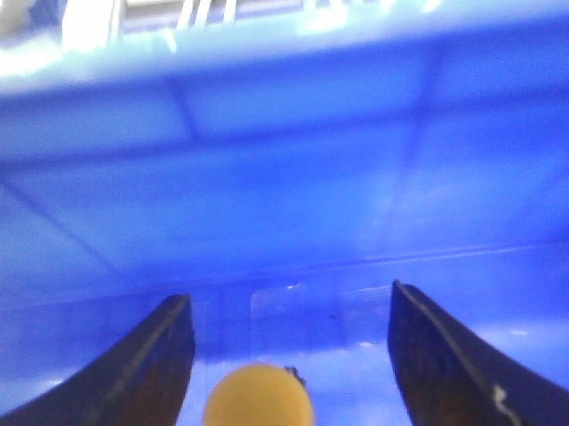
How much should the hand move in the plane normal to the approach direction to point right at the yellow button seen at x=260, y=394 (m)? 0.011m left, 0.055m down.
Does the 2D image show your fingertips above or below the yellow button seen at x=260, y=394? Above.
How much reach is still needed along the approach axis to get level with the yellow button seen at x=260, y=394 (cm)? 3.1cm.
